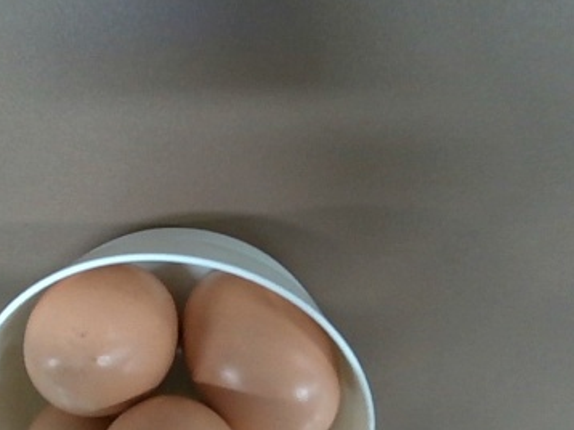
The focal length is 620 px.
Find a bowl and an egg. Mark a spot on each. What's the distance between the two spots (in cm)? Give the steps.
Bowl: at (181, 255), depth ≈ 15.2 cm
Egg: at (100, 337), depth ≈ 16.4 cm
Gap across the image ≈ 3.0 cm
Depth gap = 16.4 - 15.2 = 1.2 cm
Distance = sqrt(gap across the image^2 + depth gap^2) = sqrt(3.0^2 + 1.2^2) = 3.2 cm
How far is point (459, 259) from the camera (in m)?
0.198
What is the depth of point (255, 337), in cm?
17.0
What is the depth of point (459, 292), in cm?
20.4
